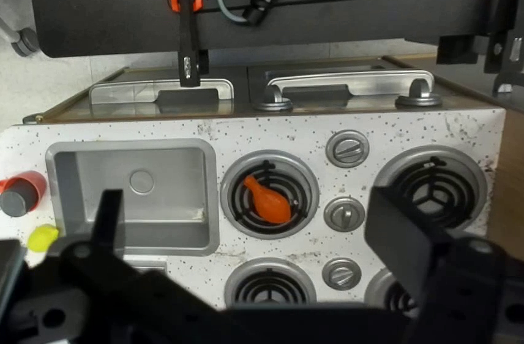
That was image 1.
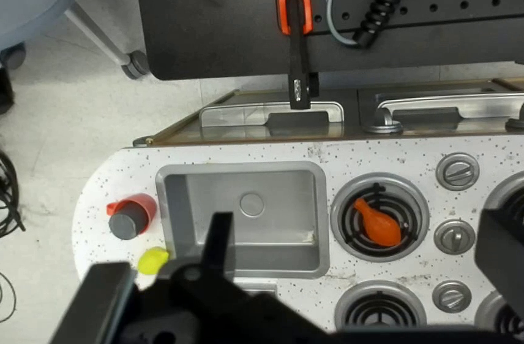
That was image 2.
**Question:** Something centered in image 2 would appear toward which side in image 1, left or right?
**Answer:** Left

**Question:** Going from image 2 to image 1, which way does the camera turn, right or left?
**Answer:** Right

